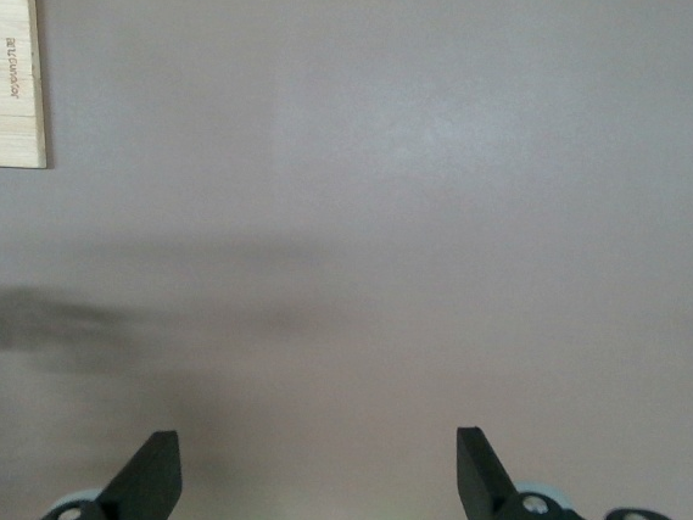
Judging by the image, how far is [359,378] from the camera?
0.669 metres

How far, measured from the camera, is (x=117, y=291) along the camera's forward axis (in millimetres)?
646

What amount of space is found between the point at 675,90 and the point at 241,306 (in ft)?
2.089

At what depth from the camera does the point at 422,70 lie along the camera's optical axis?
1.954 ft

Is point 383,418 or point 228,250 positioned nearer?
point 228,250

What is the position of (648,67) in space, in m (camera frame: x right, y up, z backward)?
(0.386, 0.246, -0.595)

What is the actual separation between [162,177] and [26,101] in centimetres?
18.5

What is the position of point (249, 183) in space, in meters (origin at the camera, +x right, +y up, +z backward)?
(-0.128, 0.101, -0.621)

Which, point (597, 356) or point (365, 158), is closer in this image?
point (365, 158)

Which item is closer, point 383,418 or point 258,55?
point 258,55

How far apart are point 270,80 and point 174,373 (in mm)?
421

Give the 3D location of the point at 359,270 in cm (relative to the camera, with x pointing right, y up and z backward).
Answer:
(1.8, -1.5, -64.2)

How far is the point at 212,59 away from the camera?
1.948 feet

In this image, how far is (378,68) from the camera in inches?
23.43

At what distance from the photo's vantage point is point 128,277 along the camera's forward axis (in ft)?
2.109

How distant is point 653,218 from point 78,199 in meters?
0.771

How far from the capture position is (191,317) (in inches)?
25.70

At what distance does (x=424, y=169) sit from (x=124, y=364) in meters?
0.496

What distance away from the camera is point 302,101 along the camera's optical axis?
603 millimetres

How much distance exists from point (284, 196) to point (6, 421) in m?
0.523

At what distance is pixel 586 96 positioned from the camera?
1.973 feet
